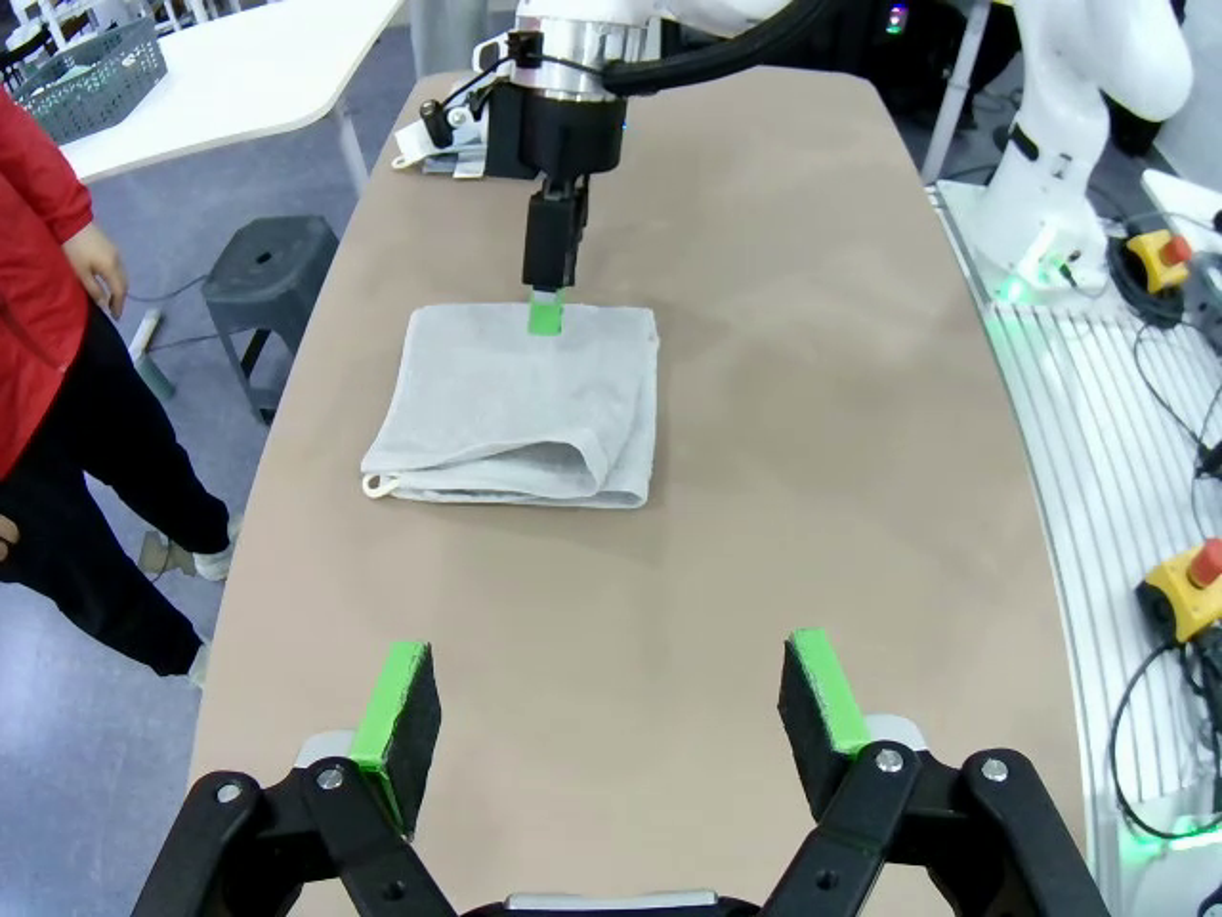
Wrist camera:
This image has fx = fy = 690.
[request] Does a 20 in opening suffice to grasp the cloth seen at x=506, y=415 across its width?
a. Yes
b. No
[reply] a
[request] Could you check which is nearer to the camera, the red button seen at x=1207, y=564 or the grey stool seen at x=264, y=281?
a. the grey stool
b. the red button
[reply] b
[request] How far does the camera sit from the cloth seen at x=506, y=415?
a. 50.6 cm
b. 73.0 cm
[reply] a
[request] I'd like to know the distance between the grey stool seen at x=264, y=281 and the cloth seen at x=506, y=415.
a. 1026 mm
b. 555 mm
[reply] a
